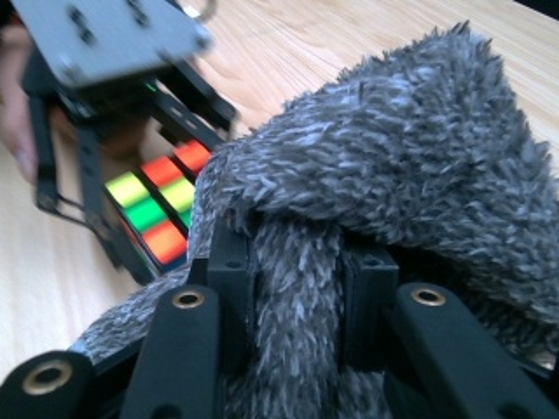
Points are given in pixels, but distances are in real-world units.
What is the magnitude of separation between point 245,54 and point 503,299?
1.115 feet

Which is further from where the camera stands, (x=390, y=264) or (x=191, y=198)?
(x=191, y=198)

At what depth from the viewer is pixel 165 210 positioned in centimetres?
17.1

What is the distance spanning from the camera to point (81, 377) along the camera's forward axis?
52mm

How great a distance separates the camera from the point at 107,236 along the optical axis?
0.590 ft

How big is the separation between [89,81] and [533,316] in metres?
0.145

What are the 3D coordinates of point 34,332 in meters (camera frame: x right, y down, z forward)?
(-0.128, 0.064, 0.188)

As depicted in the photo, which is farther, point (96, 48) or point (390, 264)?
point (96, 48)

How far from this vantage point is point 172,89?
0.208 m

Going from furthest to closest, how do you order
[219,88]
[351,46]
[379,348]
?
1. [351,46]
2. [219,88]
3. [379,348]

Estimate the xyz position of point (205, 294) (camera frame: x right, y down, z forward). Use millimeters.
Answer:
(-13, 15, 68)

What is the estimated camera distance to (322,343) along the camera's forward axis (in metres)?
0.073

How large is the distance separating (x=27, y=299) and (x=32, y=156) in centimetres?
8.3

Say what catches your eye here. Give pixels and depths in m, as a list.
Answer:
- grey furry cloth (414, 184): 0.075 m

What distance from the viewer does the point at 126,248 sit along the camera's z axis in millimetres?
178

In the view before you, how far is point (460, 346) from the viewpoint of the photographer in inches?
2.24

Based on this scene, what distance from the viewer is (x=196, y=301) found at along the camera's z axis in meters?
0.068

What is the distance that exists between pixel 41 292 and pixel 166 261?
10.0 cm
